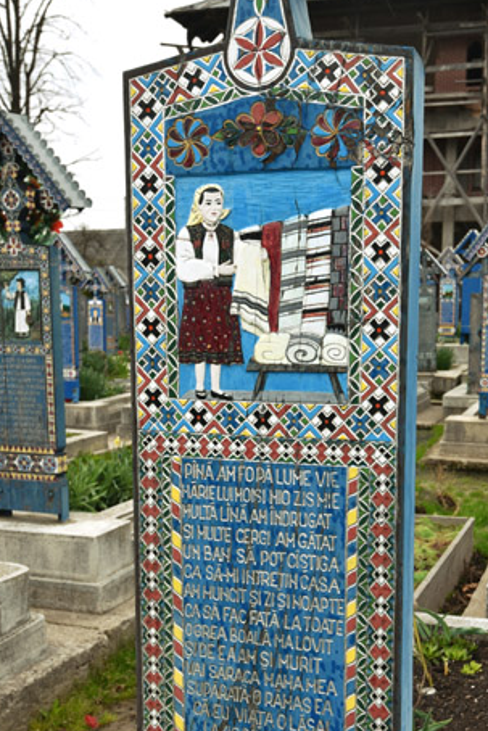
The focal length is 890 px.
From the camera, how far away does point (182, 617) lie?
2.60 metres

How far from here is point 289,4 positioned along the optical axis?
7.93 feet

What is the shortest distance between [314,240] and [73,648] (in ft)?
14.1

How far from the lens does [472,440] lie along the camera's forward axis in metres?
13.1

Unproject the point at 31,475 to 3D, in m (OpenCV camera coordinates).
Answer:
(-1.69, 0.88, 7.06)

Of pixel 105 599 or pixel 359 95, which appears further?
pixel 105 599

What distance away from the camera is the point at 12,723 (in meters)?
5.09

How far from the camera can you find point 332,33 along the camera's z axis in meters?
36.0

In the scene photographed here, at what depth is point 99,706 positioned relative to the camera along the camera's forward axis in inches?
215

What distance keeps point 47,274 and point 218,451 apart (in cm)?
500

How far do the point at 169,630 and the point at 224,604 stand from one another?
0.21 m

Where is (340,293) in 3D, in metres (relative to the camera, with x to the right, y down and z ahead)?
(0.26, -0.19, 2.39)

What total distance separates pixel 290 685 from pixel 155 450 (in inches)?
30.5

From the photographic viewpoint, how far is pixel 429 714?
3776 mm

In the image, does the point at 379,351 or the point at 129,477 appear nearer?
the point at 379,351

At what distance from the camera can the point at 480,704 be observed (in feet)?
13.9

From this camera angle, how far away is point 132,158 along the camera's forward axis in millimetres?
2624

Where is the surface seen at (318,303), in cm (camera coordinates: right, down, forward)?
(20, -17, 242)

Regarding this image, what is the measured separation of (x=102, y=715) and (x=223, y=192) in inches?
154

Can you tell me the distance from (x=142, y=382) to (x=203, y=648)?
799 mm

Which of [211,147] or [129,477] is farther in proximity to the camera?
[129,477]

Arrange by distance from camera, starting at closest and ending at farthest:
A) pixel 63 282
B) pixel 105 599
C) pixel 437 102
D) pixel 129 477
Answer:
pixel 105 599, pixel 129 477, pixel 63 282, pixel 437 102

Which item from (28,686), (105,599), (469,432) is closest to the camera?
(28,686)
